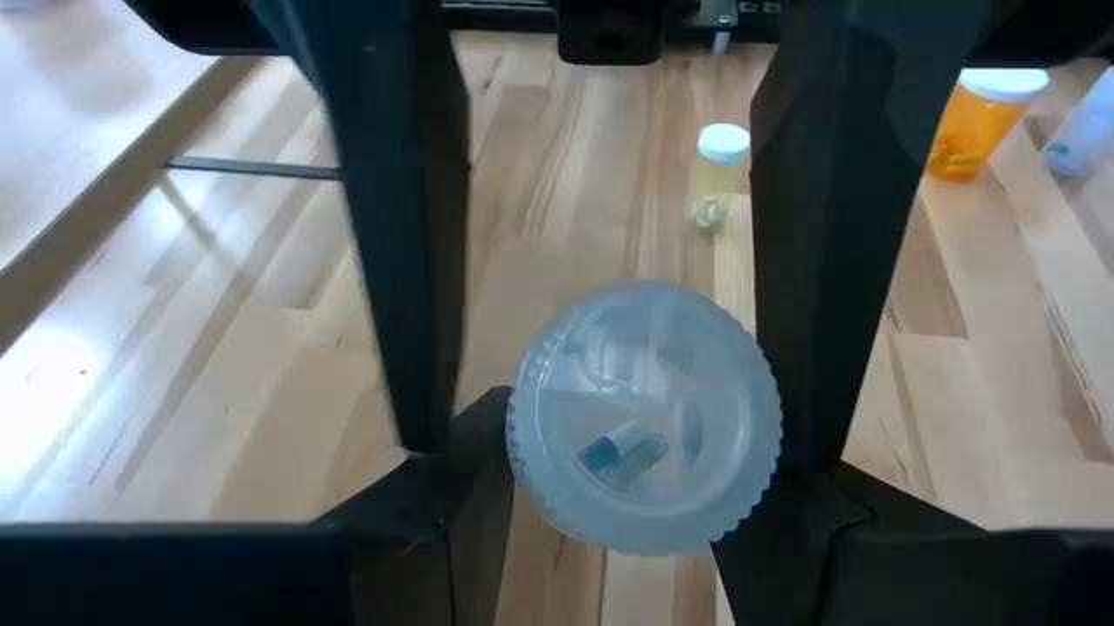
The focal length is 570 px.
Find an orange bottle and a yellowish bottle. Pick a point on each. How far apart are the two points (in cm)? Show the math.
Orange bottle: at (993, 96), depth ≈ 32.1 cm
Yellowish bottle: at (724, 138), depth ≈ 30.2 cm
Offset in the image plane ≈ 16.4 cm
Depth offset = 32.1 − 30.2 = 1.9 cm
Distance = √(offset in the image plane² + depth offset²) = √(16.4² + 1.9²) = 16.5 cm
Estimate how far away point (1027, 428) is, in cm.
25.9
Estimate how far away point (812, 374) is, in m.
0.07
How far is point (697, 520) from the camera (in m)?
0.07
